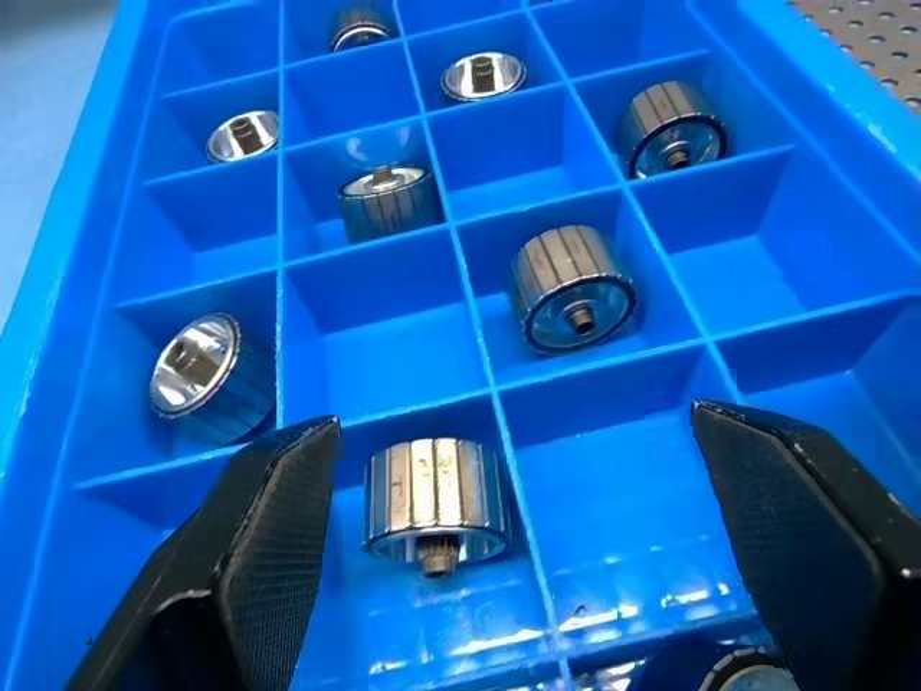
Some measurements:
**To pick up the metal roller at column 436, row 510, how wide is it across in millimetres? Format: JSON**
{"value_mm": 31}

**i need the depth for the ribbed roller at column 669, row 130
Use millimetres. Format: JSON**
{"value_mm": 182}

